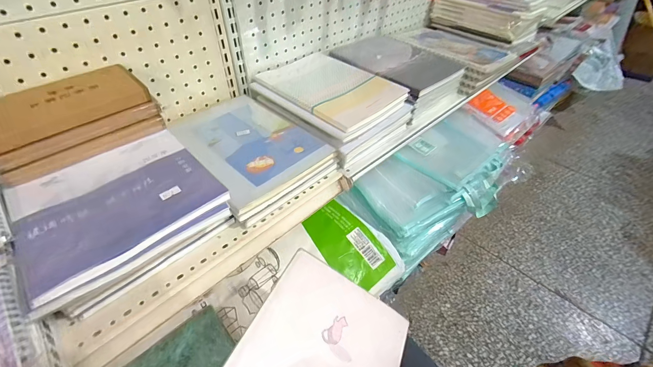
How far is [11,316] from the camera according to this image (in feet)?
0.855

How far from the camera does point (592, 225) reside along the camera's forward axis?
4.475 ft

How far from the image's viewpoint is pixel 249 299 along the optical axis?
52.7cm

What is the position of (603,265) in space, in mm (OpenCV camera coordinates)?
(1093, 325, 1230)

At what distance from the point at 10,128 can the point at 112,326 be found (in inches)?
9.63

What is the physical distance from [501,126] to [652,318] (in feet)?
2.803

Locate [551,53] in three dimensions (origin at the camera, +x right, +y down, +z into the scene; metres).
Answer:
(0.983, -0.568, 1.361)

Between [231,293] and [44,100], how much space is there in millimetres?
369

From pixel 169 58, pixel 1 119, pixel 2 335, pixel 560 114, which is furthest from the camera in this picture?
pixel 560 114

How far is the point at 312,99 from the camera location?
73.6 centimetres

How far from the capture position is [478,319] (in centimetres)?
109.2

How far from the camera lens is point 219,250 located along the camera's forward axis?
388 millimetres

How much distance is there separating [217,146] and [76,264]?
25.1 centimetres

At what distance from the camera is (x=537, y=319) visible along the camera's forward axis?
1088mm

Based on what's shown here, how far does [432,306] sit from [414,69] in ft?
2.798

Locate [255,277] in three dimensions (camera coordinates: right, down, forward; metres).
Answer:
(-0.125, 0.166, 0.549)

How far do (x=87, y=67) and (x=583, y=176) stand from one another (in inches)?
80.04

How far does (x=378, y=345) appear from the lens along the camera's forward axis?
0.381 m

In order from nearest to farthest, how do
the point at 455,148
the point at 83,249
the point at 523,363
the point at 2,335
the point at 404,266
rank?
1. the point at 2,335
2. the point at 83,249
3. the point at 404,266
4. the point at 455,148
5. the point at 523,363

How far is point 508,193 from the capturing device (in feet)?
4.892

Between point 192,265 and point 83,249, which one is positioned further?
point 192,265

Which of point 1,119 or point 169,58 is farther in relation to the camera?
point 169,58

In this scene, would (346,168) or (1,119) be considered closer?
(1,119)
